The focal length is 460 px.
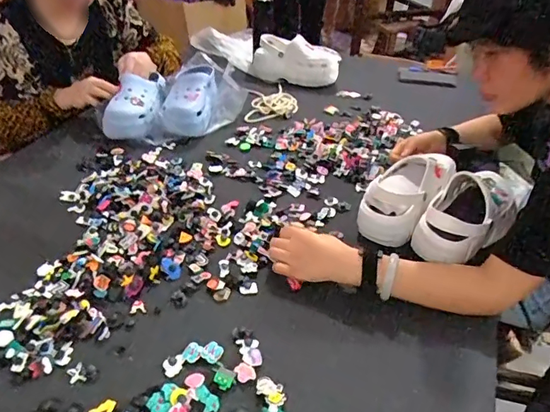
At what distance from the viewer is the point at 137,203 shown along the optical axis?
2.748 feet

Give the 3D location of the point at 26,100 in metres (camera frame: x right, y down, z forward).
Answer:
(-0.599, -0.254, 1.109)

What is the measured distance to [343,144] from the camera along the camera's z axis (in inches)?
40.14

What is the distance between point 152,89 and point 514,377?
1170 millimetres

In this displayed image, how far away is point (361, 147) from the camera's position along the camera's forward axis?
1012 mm

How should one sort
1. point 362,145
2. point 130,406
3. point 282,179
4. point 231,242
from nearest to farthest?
point 130,406 < point 231,242 < point 282,179 < point 362,145

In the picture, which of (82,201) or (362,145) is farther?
(362,145)

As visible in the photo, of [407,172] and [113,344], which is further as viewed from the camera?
[407,172]

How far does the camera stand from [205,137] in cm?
102.8

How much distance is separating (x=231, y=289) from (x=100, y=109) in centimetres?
59.0

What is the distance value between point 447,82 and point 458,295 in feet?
2.787

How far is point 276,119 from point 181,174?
313mm

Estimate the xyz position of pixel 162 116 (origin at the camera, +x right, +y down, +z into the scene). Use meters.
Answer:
(-0.246, -0.195, 1.006)

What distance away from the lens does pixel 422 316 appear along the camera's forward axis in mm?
663

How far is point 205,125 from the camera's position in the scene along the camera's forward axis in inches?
41.53

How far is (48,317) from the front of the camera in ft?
2.080

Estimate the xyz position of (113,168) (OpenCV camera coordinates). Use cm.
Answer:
(-32.9, -7.6, 93.5)

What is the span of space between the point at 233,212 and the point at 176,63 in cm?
57.0

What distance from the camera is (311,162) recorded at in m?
0.959

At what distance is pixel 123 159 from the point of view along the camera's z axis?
3.176 feet

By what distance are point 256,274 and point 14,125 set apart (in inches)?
31.43

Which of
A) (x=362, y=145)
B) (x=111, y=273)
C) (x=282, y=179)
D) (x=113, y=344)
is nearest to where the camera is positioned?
(x=113, y=344)
